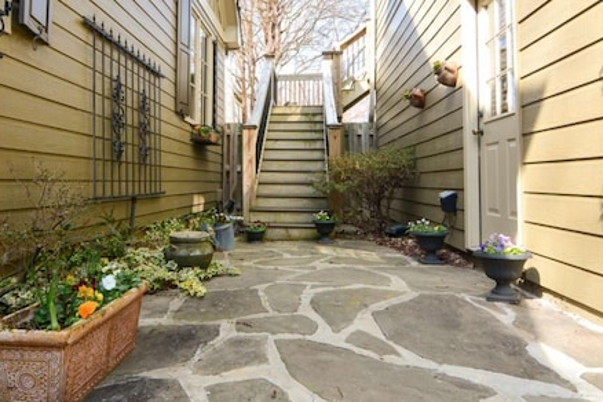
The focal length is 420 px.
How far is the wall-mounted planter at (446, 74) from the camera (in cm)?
382.8
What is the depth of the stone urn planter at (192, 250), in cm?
320.3
